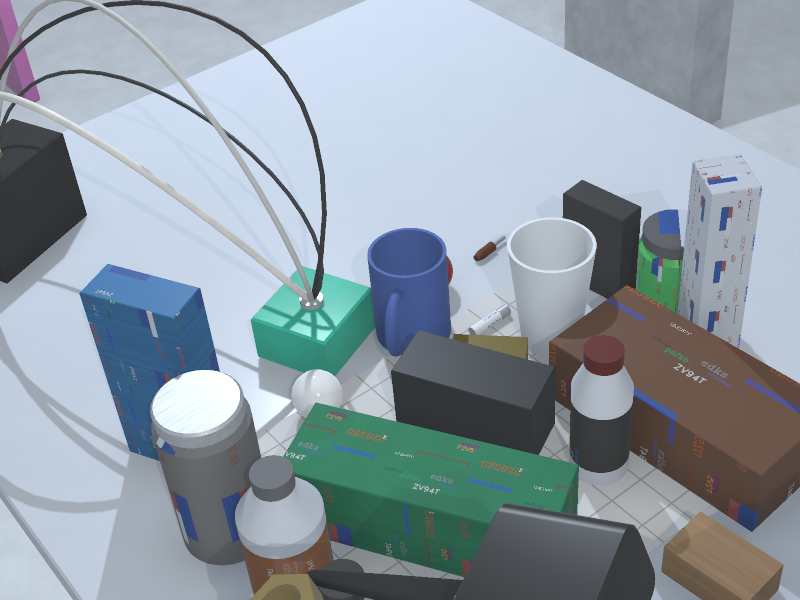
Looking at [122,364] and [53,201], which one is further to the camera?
[53,201]

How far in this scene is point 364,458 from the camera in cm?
92.2

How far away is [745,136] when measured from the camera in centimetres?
239.9

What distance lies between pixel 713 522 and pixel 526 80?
679 millimetres

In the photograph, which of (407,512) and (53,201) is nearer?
(407,512)

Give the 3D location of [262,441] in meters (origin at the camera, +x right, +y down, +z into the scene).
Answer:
(-0.115, 0.118, 1.040)

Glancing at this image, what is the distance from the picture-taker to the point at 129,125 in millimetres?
1427

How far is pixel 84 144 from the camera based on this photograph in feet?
4.606

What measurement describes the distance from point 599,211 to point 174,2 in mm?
2133

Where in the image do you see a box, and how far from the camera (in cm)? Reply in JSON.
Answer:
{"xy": [474, 393], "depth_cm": 97.1}

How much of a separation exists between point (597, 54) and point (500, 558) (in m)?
2.092

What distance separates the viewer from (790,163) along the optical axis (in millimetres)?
2323

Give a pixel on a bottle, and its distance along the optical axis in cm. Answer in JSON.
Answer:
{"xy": [601, 412], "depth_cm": 92.4}

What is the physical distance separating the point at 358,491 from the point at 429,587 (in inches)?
13.87

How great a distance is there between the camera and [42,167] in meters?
1.220

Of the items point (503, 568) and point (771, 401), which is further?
point (771, 401)

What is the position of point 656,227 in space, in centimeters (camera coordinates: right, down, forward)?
(21.9, -6.2, 106.3)

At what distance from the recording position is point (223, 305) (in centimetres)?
117.6

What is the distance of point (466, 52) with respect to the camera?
1.495 m
